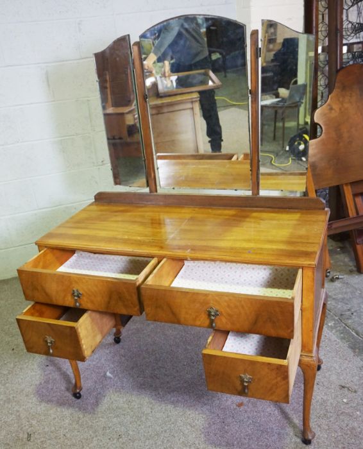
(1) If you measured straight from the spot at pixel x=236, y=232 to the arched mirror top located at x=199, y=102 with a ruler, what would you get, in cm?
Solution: about 58.5 cm
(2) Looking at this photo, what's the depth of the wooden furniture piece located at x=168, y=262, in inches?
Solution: about 95.6 in
